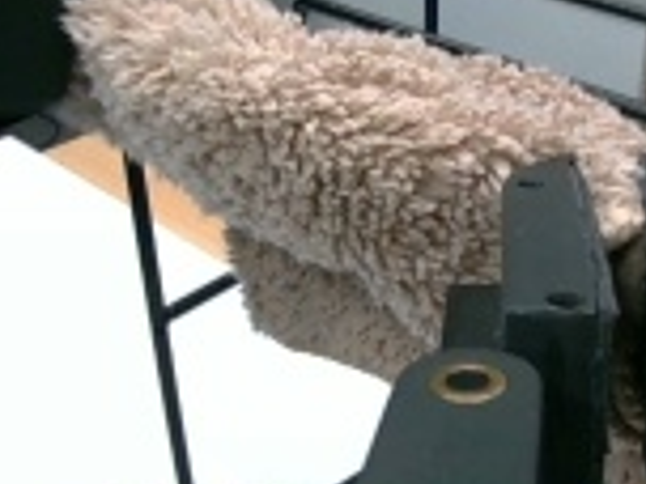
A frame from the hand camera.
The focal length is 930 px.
hey which is further back, the spot at pixel 605,142 or the spot at pixel 507,469
Options: the spot at pixel 605,142 | the spot at pixel 507,469

the spot at pixel 605,142

Depth to the spot at pixel 410,57, please.
Options: 13.7 cm | 134.3 cm | 62.8 cm | 29.4 cm

13.7 cm

How distant is the spot at pixel 605,142 from the spot at pixel 184,227?
Options: 56.2 cm | 35.4 cm

56.2 cm

So which is further, the spot at pixel 184,227 or the spot at pixel 138,413?
Options: the spot at pixel 184,227 | the spot at pixel 138,413

the spot at pixel 184,227

Find the real distance, not the image one, between the spot at pixel 410,57 and the spot at pixel 138,413.
Options: 39.1 cm | 66.4 cm | 23.0 cm

39.1 cm

Check if the spot at pixel 584,299 is closer to camera than the spot at pixel 53,231.
Options: Yes | No

Yes

How distant is the spot at pixel 53,231 from the spot at pixel 507,469?
Options: 98.8 cm | 37.5 cm | 60.8 cm | 160.4 cm

60.8 cm

